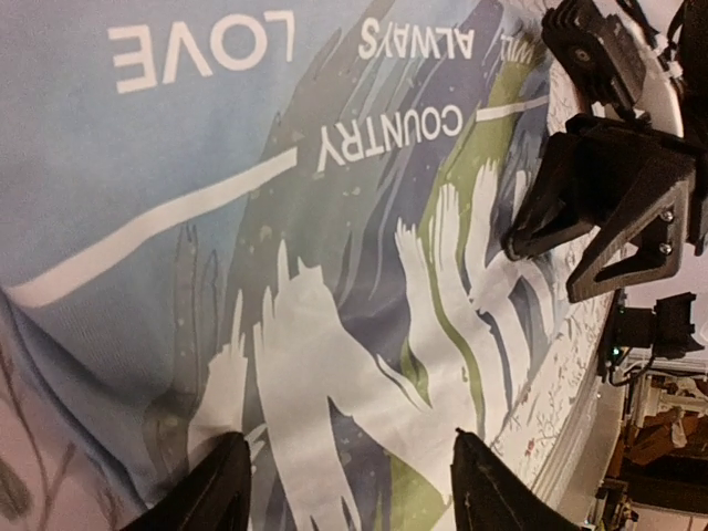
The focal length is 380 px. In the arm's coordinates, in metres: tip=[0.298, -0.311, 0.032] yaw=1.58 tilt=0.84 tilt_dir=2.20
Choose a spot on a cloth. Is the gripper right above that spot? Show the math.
Cloth: at (261, 196)
Spot straight below the gripper: (296, 421)
Offset right in the image ~ -0.013 m
Offset up in the image ~ 0.070 m
Image right, in the arm's axes = (cos(yaw), sin(yaw)) = (cos(1.58), sin(1.58)) = (-0.009, 1.000)
Image up, in the arm's axes = (-sin(yaw), cos(yaw)) = (-1.000, -0.009)
Move = offset right * image right + offset up * image up = -0.013 * (-0.009, 1.000) + 0.070 * (-1.000, -0.009) = (-0.070, -0.014) m
Goal = tip + move = (0.298, -0.311) + (-0.070, -0.014) = (0.228, -0.325) m
Distance to move = sqrt((-0.070)**2 + (-0.014)**2) = 0.071 m
Lined up (within 0.02 m)? 0.071 >= 0.02, so no
